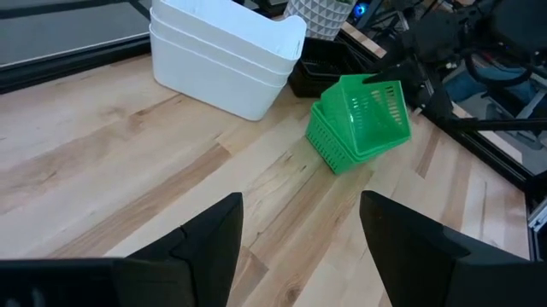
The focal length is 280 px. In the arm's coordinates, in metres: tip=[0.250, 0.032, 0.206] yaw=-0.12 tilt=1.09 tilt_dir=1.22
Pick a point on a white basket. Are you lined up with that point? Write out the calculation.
White basket: at (189, 72)
Spot straight below the gripper: below the image
Gap right in the image ≈ -0.070 m
Gap up in the image ≈ 0.279 m
Image right, in the arm's axes = (cos(yaw), sin(yaw)) = (cos(-0.12), sin(-0.12)) = (0.993, -0.120)
Image up, in the arm's axes = (-sin(yaw), cos(yaw)) = (0.120, 0.993)
Move = gap right * image right + gap up * image up = -0.070 * (0.993, -0.120) + 0.279 * (0.120, 0.993) = (-0.036, 0.285) m
Target = tip + move = (0.250, 0.032) + (-0.036, 0.285) = (0.214, 0.317) m
Length of the move = sqrt((-0.036)^2 + 0.285^2) = 0.287 m
Lined up (within 0.02 m)? 0.287 >= 0.02, so no
